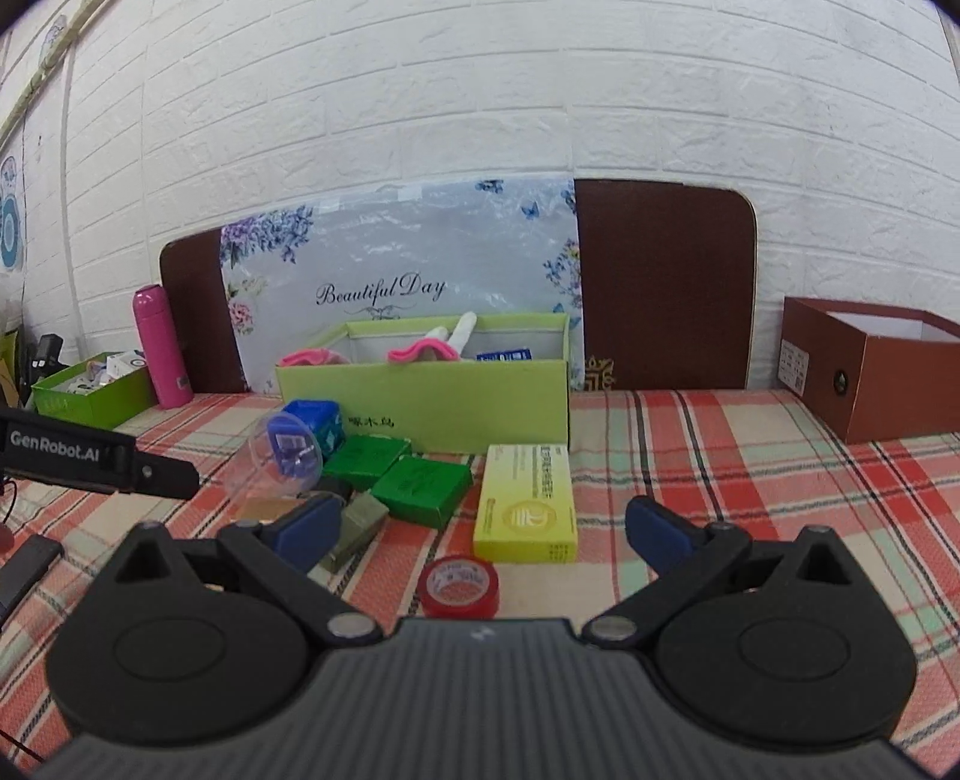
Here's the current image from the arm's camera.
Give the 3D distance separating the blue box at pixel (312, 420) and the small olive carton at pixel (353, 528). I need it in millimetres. It comes to 125 mm.
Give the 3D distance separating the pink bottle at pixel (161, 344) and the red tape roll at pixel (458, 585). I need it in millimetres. It comes to 609 mm.
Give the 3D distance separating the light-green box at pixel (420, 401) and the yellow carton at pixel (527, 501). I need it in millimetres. It comes to 137 mm.
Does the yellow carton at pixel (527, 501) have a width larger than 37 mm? Yes.
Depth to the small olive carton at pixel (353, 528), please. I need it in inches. Estimated at 11.2 in.
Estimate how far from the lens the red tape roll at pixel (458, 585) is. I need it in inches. It's roughly 9.5 in from the lens.
